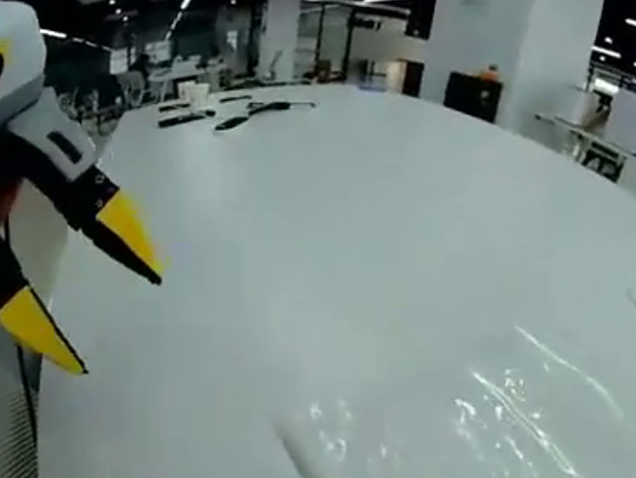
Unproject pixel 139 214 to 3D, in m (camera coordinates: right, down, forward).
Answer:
(-0.230, -0.042, 0.437)

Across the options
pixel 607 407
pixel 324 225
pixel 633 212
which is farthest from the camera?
pixel 633 212

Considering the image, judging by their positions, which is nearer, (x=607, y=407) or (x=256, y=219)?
(x=607, y=407)

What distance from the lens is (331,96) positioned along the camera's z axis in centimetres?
132.1

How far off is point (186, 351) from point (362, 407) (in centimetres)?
12.9

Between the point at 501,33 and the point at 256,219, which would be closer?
the point at 256,219

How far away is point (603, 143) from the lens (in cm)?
173.9

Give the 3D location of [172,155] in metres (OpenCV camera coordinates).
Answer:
(-0.278, -0.169, 0.655)

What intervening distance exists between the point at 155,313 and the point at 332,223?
213 mm

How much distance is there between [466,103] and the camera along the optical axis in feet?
7.294

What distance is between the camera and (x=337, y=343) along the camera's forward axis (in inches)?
9.91

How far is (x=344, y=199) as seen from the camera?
47.4cm

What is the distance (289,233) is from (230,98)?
107.8cm

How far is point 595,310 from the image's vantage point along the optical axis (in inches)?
11.70

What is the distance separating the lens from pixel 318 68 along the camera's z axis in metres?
5.799

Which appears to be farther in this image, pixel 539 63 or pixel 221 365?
pixel 539 63

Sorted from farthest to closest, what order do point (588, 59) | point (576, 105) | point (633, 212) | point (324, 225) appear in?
point (588, 59) > point (576, 105) > point (633, 212) > point (324, 225)

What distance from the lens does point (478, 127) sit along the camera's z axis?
109.5cm

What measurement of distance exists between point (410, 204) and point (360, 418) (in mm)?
328

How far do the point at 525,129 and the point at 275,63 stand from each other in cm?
456.1

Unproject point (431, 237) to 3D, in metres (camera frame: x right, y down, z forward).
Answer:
(0.126, -0.004, 0.399)

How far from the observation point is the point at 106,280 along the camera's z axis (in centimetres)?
31.5

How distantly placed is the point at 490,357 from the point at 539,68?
2.653 meters
